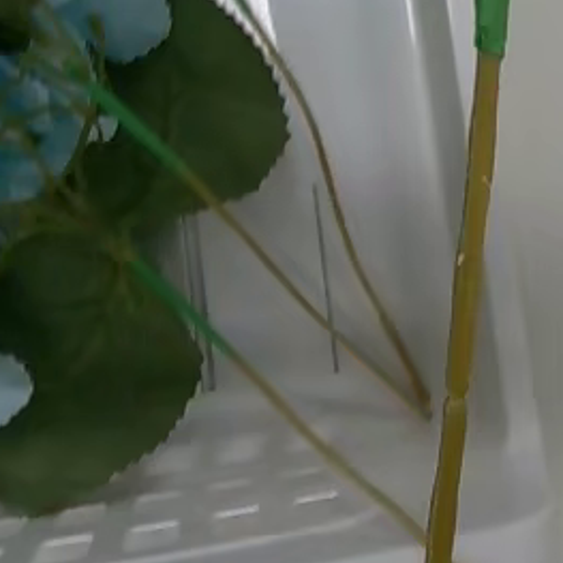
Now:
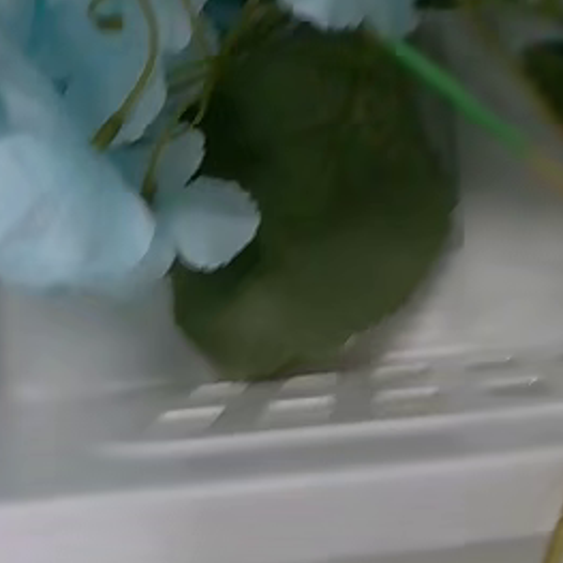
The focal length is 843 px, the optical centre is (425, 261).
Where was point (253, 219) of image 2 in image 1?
[27, 388]
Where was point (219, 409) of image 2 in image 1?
out of view
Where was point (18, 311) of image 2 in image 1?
out of view
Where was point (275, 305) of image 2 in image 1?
[50, 451]
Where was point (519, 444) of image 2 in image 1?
out of view
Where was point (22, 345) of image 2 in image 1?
out of view
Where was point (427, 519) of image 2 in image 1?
out of view
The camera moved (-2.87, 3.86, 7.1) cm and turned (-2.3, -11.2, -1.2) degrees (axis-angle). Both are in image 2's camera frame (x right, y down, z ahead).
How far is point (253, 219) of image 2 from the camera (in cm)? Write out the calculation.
Match in image 1: (27, 388)
Lens distortion: small
Corrected for the turn = (27, 388) rotated by (2.3, 11.2, 1.2) degrees = (213, 340)
Parallax in y = 340 - 219 = 121 px
Pixels from centre = 340 - 261 = 79 px
Depth = (focal length × move down - pixels from centre × move ahead) / parallax = (843 × 3.86 - 79 × 7.1) / 121 = (3253.98 - 560.9) / 121 = 2693.08 / 121 = 22.3 cm
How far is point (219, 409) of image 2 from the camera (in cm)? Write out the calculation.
Match in image 1: out of view, so can't triangulate
Depth by eye ≈ 19.9 cm
